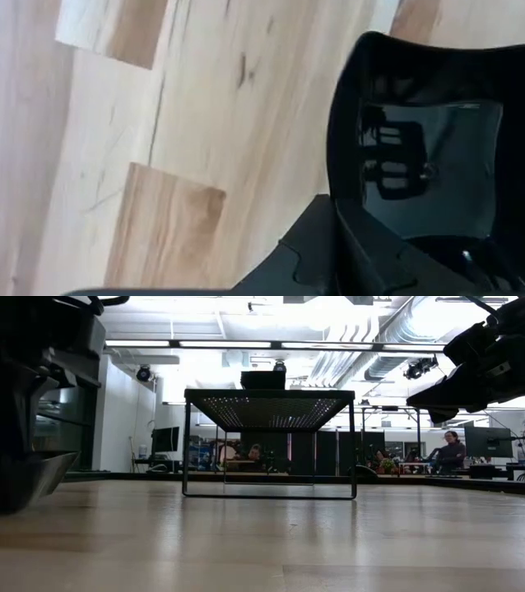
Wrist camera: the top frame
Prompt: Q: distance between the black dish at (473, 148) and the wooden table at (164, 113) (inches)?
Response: Approximately 5.0 inches.

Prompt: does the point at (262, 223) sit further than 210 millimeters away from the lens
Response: no

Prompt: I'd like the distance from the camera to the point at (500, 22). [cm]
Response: 13.6 centimeters.

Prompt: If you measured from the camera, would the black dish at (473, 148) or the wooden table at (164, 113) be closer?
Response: The black dish, I think.

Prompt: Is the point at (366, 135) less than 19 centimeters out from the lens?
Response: yes

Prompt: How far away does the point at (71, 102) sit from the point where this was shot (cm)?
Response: The camera is 17.0 centimeters from the point at (71, 102).

